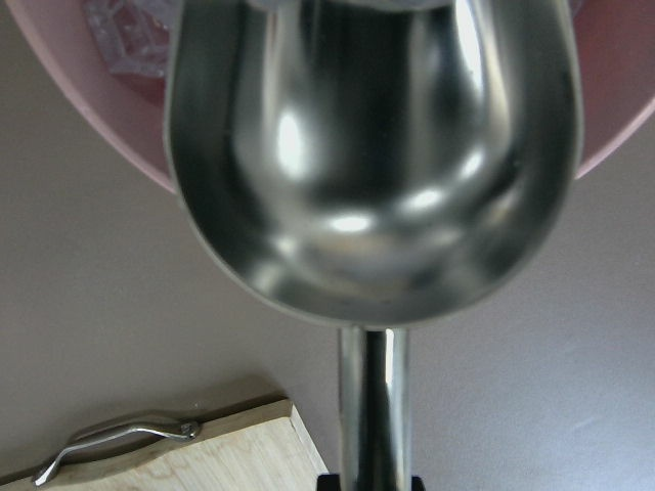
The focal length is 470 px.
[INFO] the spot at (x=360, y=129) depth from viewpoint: 0.124 meters
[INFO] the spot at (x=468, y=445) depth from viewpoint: 0.316 meters
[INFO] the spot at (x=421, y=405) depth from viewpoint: 0.302 meters
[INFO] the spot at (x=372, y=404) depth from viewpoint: 0.105 meters
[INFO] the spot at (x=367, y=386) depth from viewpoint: 0.105 meters
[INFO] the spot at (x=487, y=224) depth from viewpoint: 0.129 meters
